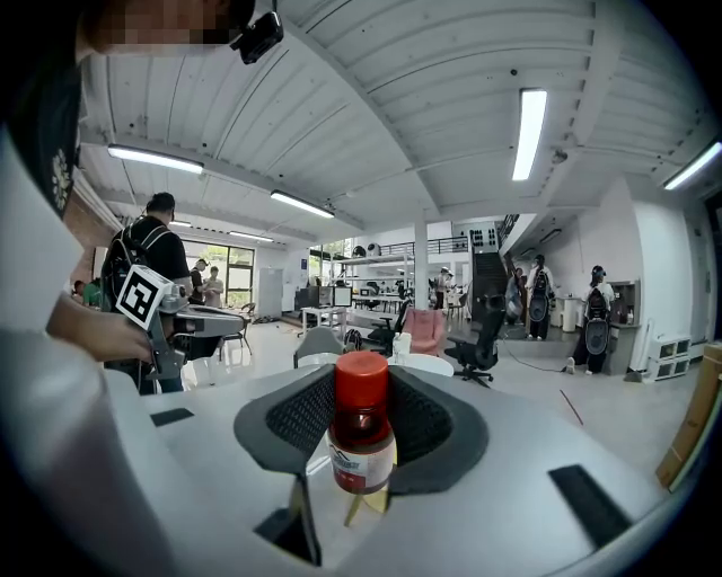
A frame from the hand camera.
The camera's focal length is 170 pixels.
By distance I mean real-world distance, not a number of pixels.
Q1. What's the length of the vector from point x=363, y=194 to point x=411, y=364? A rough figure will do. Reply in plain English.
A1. Straight line: 2.9 metres.

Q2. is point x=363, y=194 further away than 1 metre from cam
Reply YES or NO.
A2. YES.

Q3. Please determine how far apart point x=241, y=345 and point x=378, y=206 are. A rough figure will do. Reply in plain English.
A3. My estimate is 4.2 metres.

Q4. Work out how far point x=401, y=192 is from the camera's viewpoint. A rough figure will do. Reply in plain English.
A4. Looks like 2.8 metres.

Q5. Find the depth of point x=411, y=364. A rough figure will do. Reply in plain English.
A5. 1.2 metres or so.

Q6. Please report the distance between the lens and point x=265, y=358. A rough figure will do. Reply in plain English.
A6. 2.7 metres, roughly.

